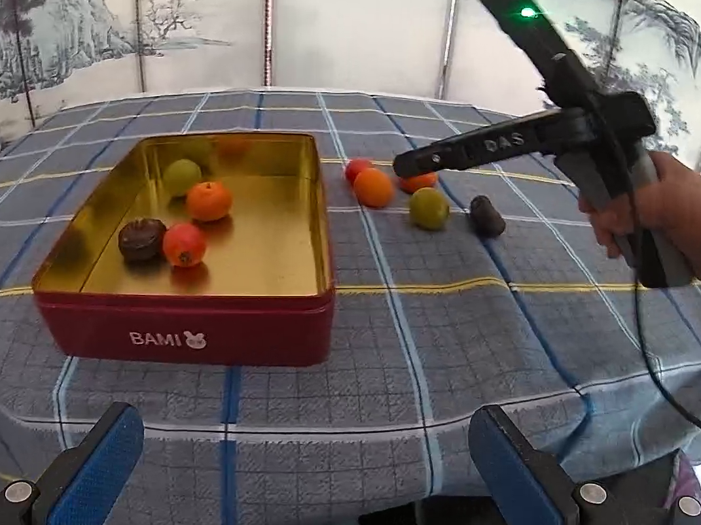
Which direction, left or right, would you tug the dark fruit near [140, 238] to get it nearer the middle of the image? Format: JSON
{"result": "right"}
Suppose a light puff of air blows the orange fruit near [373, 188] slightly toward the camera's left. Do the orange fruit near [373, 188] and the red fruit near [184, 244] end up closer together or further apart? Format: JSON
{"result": "closer together"}
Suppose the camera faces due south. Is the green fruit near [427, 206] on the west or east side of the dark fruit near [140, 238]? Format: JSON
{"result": "west"}
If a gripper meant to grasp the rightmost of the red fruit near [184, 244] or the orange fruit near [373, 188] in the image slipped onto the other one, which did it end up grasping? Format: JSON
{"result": "the red fruit"}
